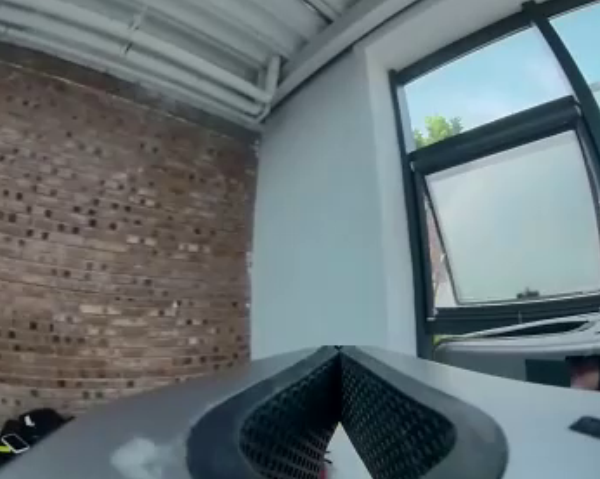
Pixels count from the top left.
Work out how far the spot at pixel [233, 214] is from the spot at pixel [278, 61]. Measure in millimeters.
~1201 mm
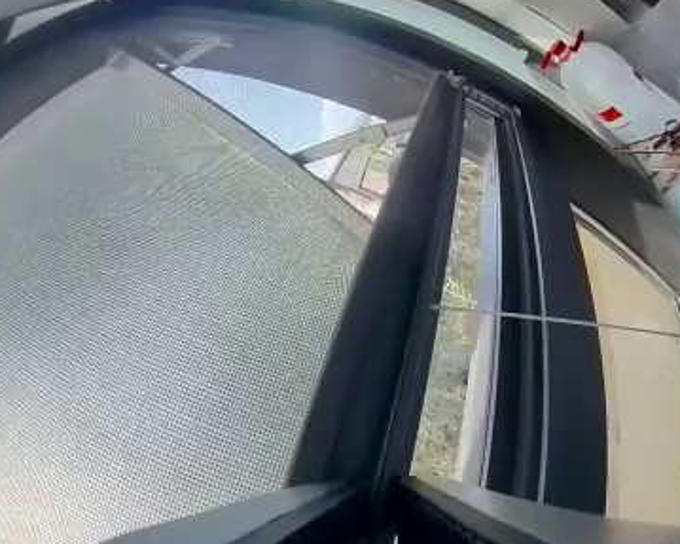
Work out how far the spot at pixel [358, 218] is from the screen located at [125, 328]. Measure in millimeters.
~470 mm
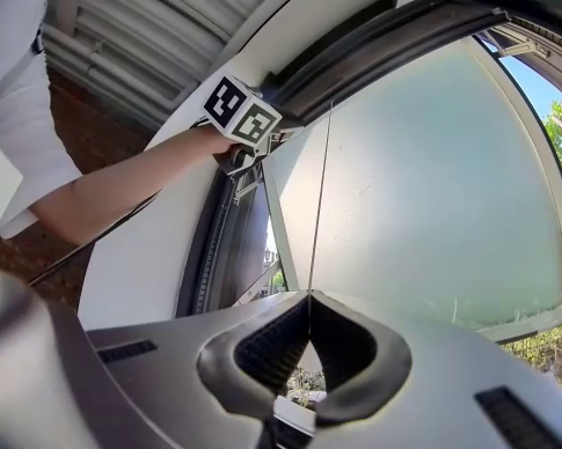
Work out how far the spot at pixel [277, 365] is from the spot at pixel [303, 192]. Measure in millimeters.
~539 mm
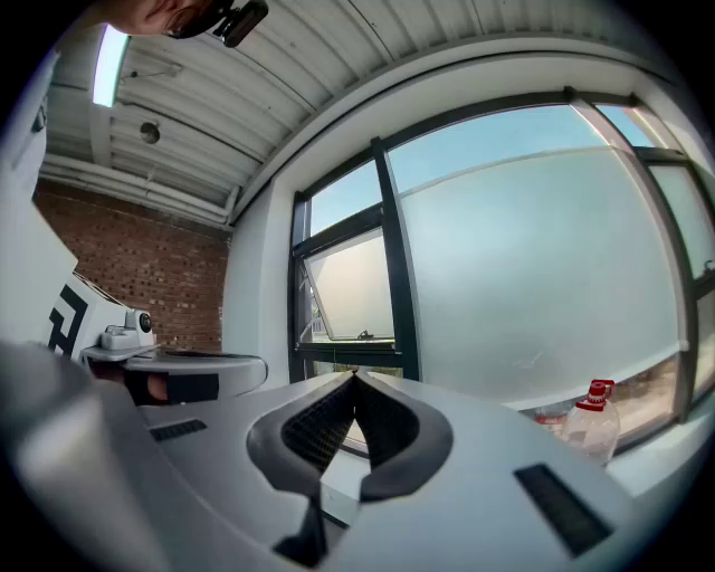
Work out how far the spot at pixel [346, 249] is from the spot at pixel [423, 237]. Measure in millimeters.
~585 mm
